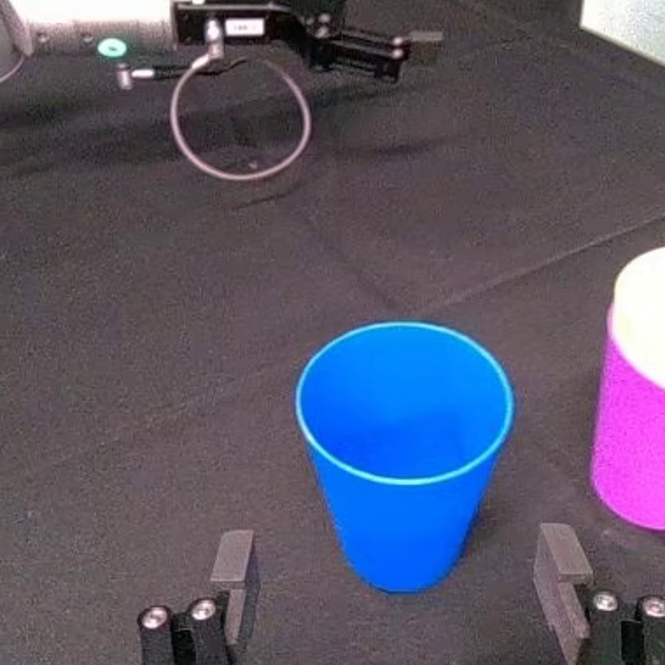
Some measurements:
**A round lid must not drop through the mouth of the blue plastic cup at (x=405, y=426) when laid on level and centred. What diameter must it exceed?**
6 cm.

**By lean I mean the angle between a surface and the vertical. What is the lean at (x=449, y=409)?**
6 deg.

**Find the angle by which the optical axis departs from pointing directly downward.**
47 deg.

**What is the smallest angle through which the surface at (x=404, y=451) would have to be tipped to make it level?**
82 deg.

